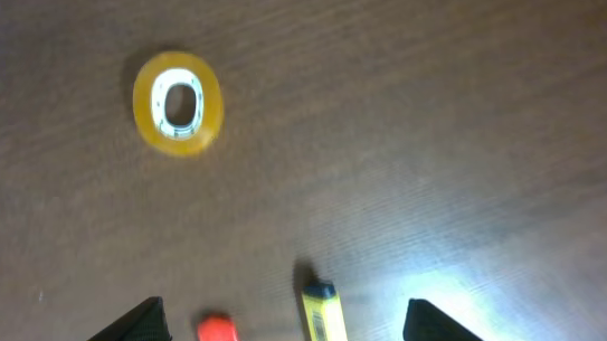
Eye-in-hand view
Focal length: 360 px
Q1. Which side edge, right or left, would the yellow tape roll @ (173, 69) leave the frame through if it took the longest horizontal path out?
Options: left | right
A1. right

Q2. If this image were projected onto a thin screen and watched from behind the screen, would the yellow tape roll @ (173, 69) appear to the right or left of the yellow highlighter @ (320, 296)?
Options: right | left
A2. right

